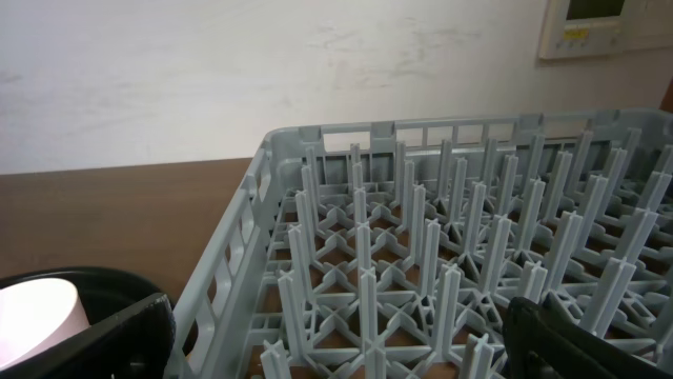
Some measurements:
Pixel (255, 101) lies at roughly 23.2 inches from the camera.
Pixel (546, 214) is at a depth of 15.1 inches.
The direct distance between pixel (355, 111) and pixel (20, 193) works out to 23.3 inches.
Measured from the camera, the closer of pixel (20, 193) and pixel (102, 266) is pixel (102, 266).
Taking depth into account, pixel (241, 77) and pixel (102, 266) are 13.7 inches apart.
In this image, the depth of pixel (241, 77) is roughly 22.4 inches.
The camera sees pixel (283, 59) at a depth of 22.0 inches.
